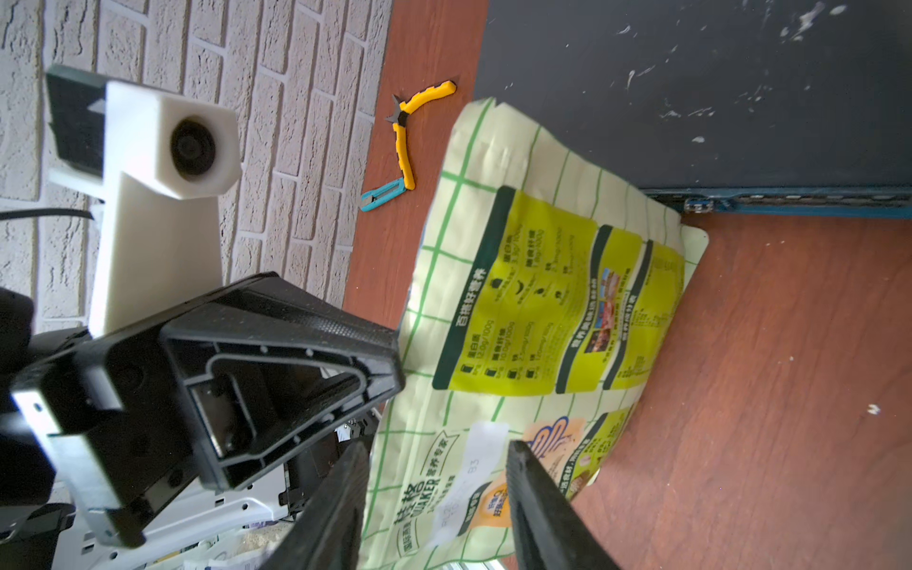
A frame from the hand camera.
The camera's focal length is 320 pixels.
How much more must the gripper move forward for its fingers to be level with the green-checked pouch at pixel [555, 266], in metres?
Estimated 0.057 m.
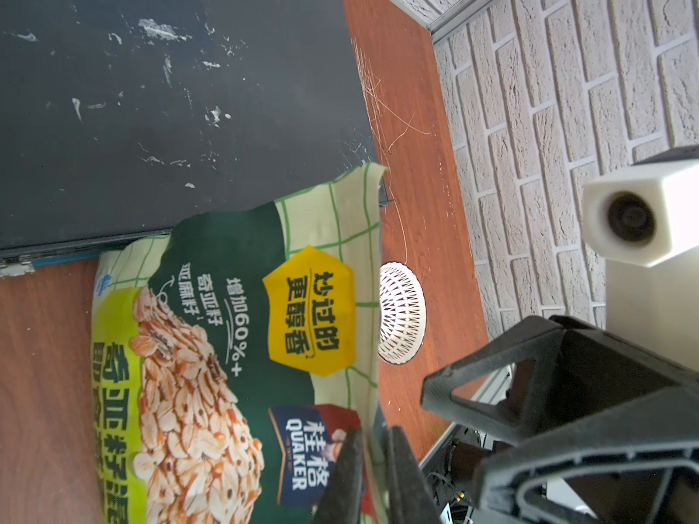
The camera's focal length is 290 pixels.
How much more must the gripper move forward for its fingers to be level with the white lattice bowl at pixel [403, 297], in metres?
Estimated 0.273 m.
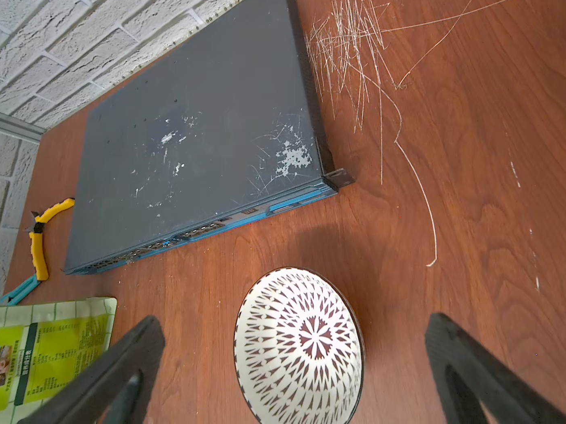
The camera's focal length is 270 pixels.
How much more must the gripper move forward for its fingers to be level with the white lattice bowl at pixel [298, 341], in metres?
Estimated 0.101 m.
